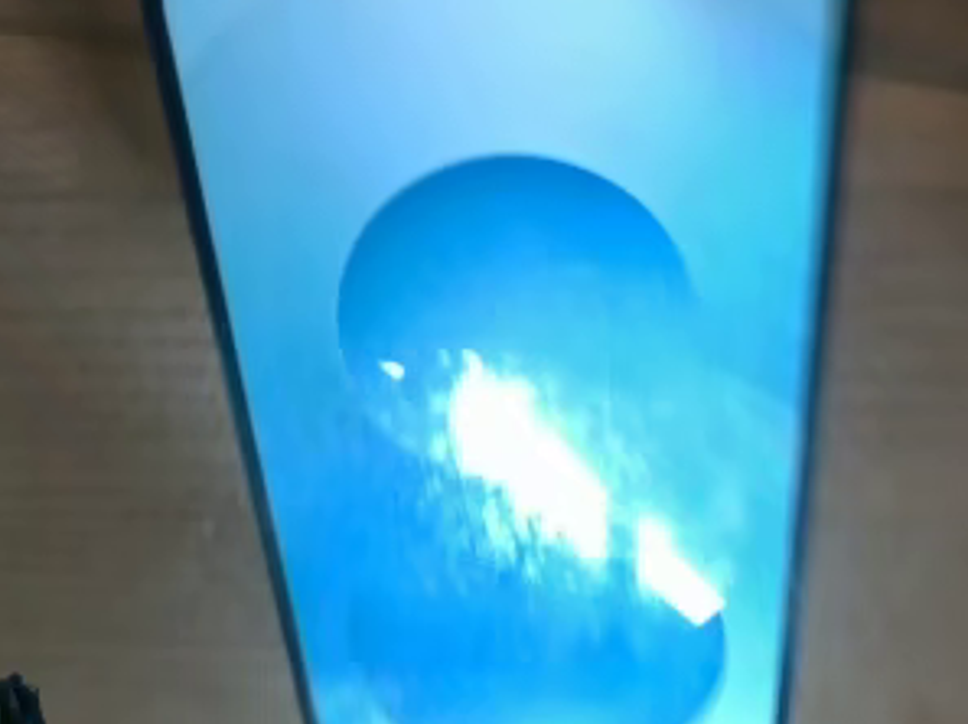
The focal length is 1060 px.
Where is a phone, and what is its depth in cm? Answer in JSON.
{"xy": [506, 73], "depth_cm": 11.3}
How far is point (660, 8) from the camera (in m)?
0.109
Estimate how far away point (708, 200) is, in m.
0.120
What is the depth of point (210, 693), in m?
0.176
